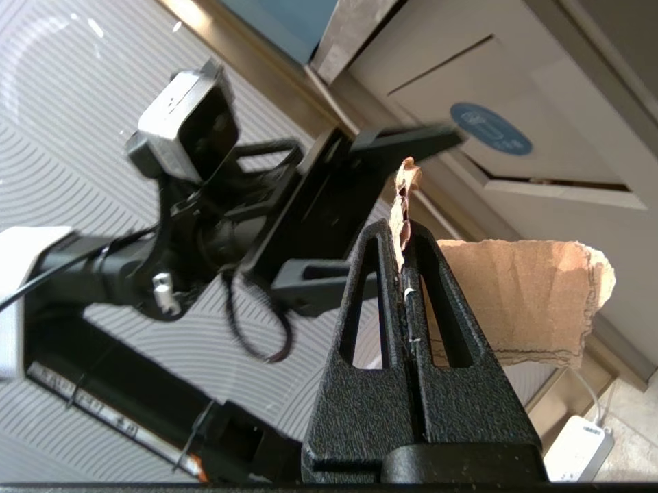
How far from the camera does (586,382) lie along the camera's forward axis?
90.4 centimetres

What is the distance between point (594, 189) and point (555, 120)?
0.108m

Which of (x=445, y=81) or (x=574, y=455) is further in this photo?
(x=574, y=455)

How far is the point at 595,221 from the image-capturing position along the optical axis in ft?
1.494

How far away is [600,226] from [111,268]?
1.524 ft

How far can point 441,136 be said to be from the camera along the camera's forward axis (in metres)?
0.233

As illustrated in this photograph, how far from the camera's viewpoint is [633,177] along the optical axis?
13.01 inches

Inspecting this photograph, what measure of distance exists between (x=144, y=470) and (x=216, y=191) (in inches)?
30.21

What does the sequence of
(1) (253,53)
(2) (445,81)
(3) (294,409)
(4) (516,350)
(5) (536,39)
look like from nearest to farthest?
(4) (516,350)
(5) (536,39)
(2) (445,81)
(1) (253,53)
(3) (294,409)

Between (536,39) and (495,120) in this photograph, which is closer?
(536,39)

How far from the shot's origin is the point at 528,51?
0.293m

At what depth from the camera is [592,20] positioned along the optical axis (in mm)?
259

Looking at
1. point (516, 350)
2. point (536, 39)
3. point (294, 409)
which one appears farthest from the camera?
point (294, 409)

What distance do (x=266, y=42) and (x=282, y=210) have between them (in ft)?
1.665

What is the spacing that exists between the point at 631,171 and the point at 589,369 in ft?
2.356

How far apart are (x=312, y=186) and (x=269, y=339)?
0.621m

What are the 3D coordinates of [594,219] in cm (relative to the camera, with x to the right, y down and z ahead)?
(28.1, -2.9, 45.2)

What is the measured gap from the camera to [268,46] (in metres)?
0.665

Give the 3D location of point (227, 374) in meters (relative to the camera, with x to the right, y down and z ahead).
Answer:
(-0.189, 0.238, 0.837)

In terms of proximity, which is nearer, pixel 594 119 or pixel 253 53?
pixel 594 119

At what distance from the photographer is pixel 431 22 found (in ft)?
1.166

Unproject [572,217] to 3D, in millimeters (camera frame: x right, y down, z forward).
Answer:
(279, -33, 492)

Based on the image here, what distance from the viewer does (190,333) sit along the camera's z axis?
2.667ft
